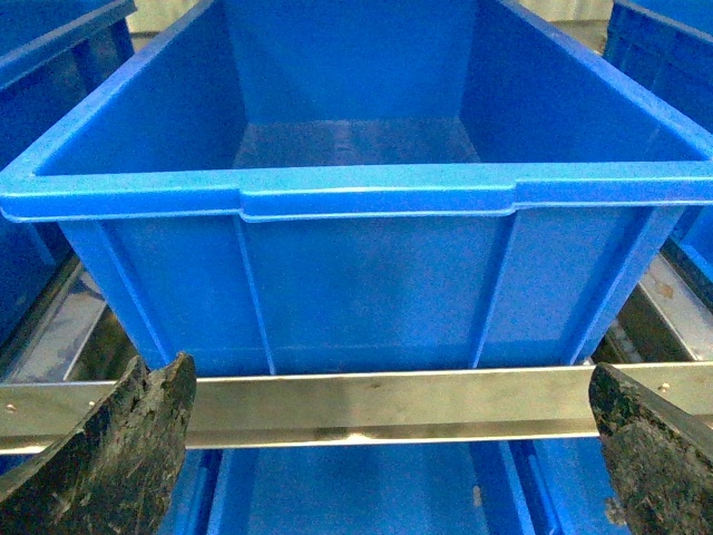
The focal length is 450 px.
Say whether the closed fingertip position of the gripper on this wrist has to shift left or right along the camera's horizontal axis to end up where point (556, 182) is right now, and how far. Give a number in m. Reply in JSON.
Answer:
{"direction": "right", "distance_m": 0.076}

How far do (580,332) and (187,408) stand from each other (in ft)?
0.807

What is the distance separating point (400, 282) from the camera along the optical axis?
0.783ft

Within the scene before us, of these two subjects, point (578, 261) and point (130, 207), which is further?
point (578, 261)

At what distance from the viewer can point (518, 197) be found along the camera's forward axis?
0.189 metres

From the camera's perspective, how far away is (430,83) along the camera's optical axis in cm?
60.5

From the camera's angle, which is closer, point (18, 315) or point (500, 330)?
point (500, 330)

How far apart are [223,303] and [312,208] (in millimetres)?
95

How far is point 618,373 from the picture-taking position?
91 millimetres

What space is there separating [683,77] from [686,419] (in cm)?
58.2

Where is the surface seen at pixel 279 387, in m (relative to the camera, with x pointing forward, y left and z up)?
(0.274, 0.048, -0.071)

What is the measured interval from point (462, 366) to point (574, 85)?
21.2cm

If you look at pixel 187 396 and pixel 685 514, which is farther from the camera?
pixel 187 396

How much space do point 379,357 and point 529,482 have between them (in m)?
0.521

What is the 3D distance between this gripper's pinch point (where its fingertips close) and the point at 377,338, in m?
0.173

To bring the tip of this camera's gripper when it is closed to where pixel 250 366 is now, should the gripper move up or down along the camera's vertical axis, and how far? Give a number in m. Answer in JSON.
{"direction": "down", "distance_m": 0.039}

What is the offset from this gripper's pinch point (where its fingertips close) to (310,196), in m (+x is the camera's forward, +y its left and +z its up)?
(0.081, 0.027, 0.054)

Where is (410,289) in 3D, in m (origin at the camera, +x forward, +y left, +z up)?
(0.243, -0.030, -0.009)

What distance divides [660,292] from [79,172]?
1.350 feet

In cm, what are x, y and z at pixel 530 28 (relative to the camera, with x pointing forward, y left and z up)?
(38.9, -15.5, 21.7)

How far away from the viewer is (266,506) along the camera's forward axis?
28.21 inches

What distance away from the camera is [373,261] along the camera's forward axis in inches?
8.90

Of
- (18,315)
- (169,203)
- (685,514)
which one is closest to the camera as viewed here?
(685,514)

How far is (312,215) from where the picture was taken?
0.187 metres

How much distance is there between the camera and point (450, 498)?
2.377ft

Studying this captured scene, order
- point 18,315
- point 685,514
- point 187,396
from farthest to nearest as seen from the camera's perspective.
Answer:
point 18,315
point 187,396
point 685,514

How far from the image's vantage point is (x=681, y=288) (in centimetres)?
35.9
